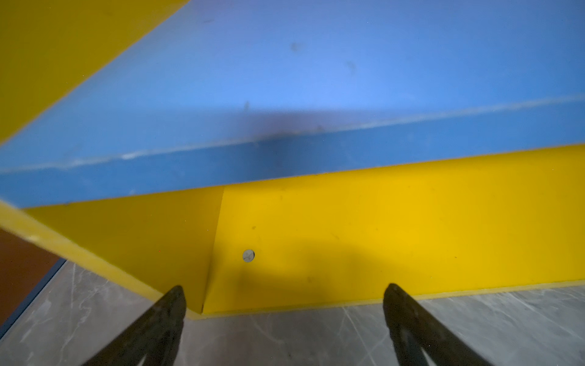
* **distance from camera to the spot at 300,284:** 15.1cm
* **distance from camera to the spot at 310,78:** 5.7cm
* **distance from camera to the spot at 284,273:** 15.6cm
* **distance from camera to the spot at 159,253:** 11.2cm
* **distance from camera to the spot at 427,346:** 6.9cm
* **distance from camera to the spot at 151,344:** 6.9cm
